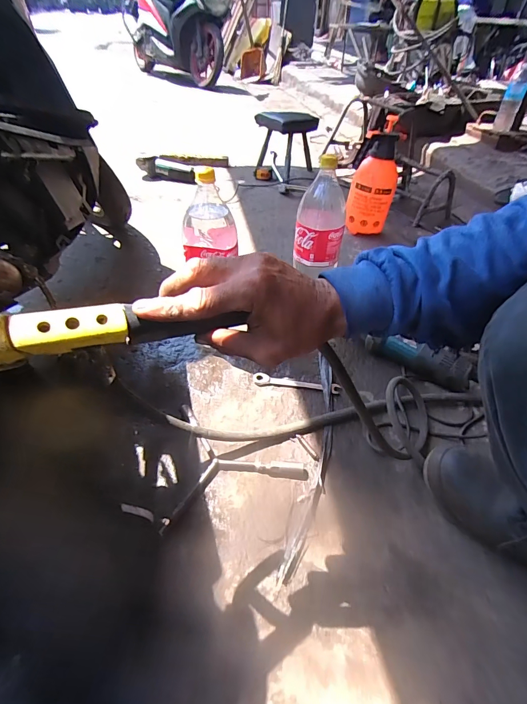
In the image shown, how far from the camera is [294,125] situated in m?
1.468

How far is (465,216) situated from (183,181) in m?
1.167

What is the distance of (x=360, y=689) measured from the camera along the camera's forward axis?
393 millimetres

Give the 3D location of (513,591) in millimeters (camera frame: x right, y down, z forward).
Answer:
(311, 298, 461)

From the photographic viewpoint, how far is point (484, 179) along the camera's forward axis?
5.054 feet

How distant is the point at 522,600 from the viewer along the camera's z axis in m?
0.454

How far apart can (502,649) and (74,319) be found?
0.559m

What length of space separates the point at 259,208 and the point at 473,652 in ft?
4.199

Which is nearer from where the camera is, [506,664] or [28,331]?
[28,331]

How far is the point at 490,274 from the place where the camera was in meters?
0.295

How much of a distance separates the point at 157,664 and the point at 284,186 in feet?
4.726

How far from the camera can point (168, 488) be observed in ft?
1.788

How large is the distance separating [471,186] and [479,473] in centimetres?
146.0

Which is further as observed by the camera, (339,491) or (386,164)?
(386,164)

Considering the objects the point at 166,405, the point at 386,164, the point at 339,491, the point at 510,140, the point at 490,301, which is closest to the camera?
the point at 490,301

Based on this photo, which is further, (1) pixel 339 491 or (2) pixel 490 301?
(1) pixel 339 491

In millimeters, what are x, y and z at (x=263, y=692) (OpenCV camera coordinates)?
(0, 356, 388)

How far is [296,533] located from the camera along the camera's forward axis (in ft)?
1.664

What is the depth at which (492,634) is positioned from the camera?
0.428m

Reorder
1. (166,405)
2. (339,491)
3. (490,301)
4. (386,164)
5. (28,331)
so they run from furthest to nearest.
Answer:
1. (386,164)
2. (166,405)
3. (339,491)
4. (490,301)
5. (28,331)

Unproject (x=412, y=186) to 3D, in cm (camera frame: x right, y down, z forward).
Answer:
(73.6, -81.2, 182.3)

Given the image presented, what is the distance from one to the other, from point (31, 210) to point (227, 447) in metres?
0.439

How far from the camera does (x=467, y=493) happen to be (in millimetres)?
490
